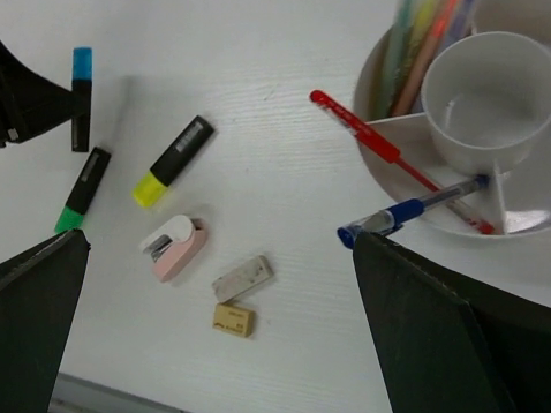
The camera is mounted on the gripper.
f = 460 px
Q: If a curtain were drawn across the photo starting from the right edge, would the small white cup near (x=491, y=91) be hidden before the centre is?
A: yes
Q: To guard the small white cup near (x=491, y=91) against a sideways collision with the red pen near (x=365, y=135), on which side of the small white cup near (x=491, y=91) should a bumper go, right or left?
A: left
Q: Would pushing the red pen near (x=365, y=135) toward the gripper mean moving it leftward in the camera's view?
A: yes
